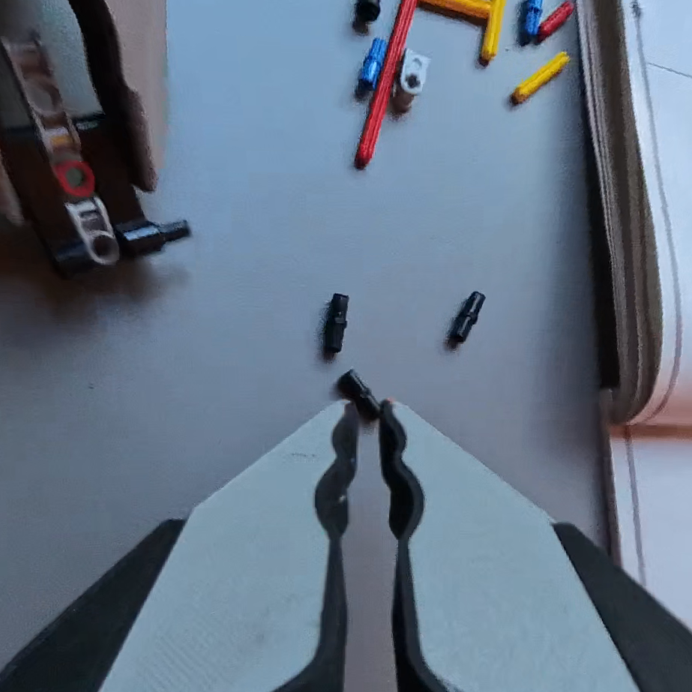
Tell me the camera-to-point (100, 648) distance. 2.7 inches
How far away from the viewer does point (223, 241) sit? 7.0 inches
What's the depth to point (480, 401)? 7.4 inches
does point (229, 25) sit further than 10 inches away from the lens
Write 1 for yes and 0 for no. 0
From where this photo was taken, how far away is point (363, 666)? 6.3 inches
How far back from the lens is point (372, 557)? 6.6 inches
